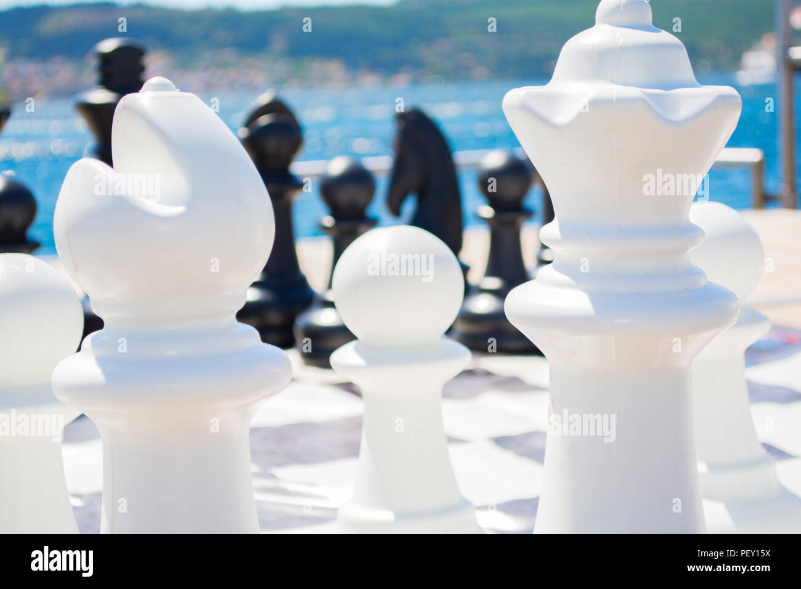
(1) Would the pawn's round head located at 397,286 make it through a 0.2 feet-wide passage?
Solution: No
(2) Looking at the giant chess piece located at 171,315, how wide is it? (Unit: feet)
Solution: About 0.7 feet across.
(3) The knight's horse head located at 426,178 — how wide is it in reality? (Unit: feet)
Solution: Just about 0.4 feet.
